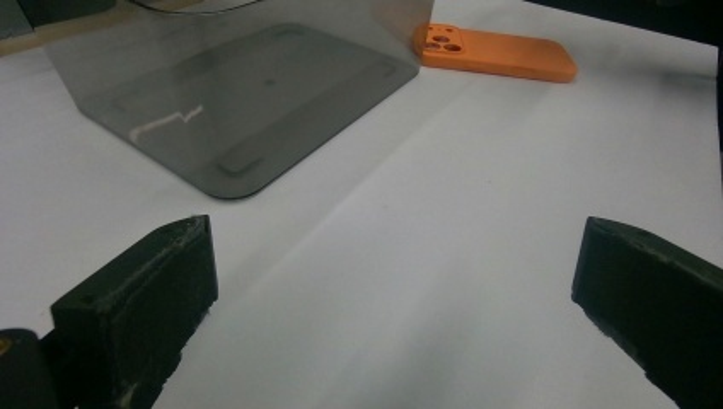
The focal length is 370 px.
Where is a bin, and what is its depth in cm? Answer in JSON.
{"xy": [224, 82], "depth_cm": 15.8}
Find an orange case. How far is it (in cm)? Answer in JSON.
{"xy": [468, 50], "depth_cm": 34.7}
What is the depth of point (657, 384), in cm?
6.9
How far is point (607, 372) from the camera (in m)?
0.159
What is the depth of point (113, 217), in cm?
19.4
